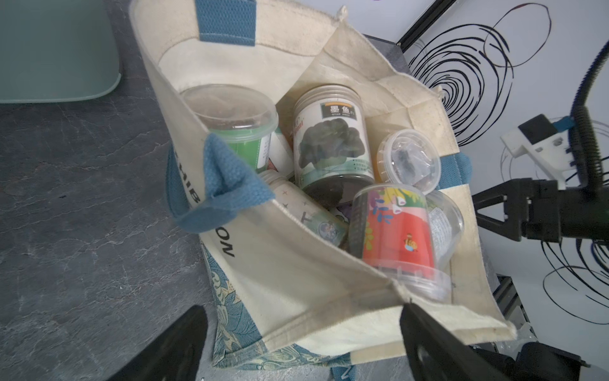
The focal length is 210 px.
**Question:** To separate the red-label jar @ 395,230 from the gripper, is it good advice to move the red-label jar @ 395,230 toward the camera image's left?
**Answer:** no

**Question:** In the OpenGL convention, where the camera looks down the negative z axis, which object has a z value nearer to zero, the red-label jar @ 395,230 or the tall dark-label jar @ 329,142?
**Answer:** the red-label jar

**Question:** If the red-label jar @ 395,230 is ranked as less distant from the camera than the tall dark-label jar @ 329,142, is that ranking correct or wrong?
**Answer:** correct

